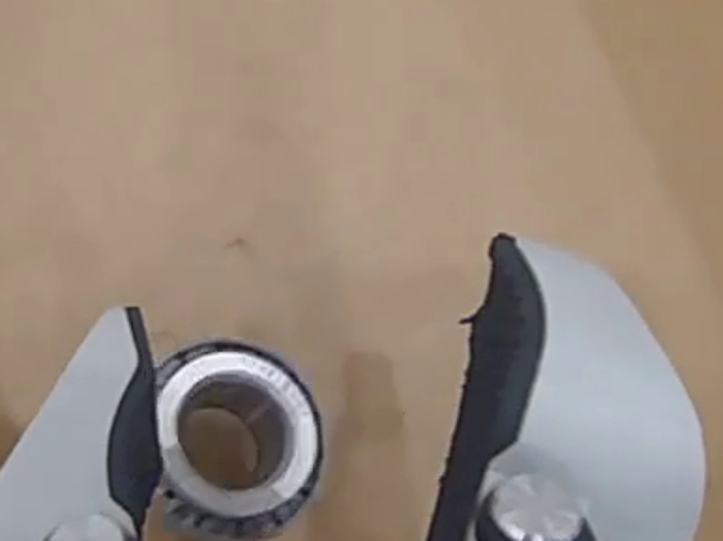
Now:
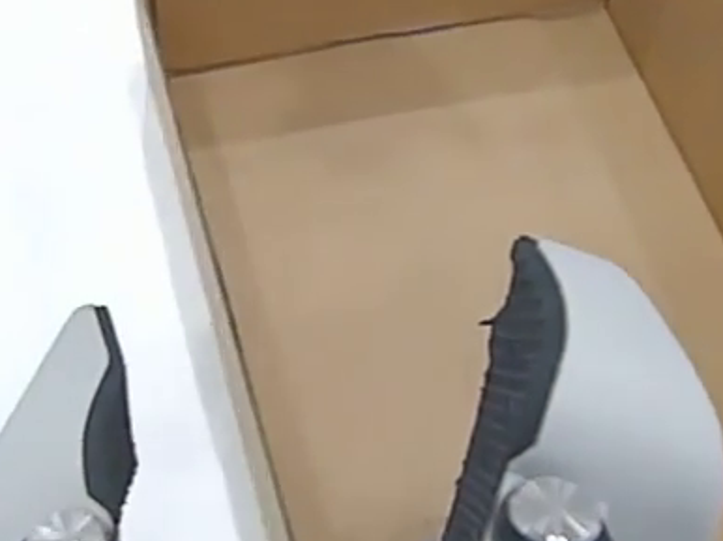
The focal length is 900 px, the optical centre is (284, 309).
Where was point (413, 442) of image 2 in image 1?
[115, 205]
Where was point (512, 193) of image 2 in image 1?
out of view
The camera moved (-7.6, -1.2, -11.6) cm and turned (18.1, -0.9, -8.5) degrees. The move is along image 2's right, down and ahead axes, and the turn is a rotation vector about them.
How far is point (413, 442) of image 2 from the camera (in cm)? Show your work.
In image 1: (115, 205)
Lens distortion: small
Corrected for the turn = (115, 205) rotated by (-18.1, 0.9, 8.5) degrees = (124, 468)
Parallax in x = 124 − 413 = -289 px
Pixels from centre = 124 − 284 = -160 px
Depth = (focal length × move right − pixels from centre × move ahead) ÷ parallax = (900 × (-7.6) − (-160) × (-11.6)) ÷ (-289) = (-6840 − 1856) ÷ (-289) = -8696 ÷ (-289) = 30.1 cm
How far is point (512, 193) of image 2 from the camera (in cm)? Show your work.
In image 1: out of view, so can't triangulate
Depth by eye ≈ 34.1 cm
